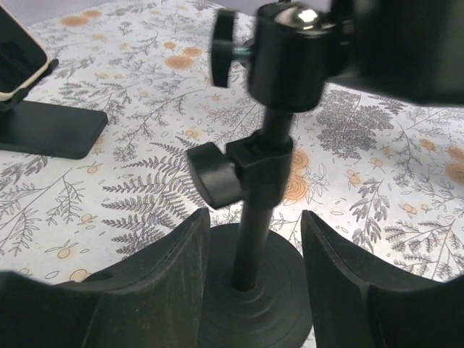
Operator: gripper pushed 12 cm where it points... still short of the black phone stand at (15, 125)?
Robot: Yep.
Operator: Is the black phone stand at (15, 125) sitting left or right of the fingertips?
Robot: Left.
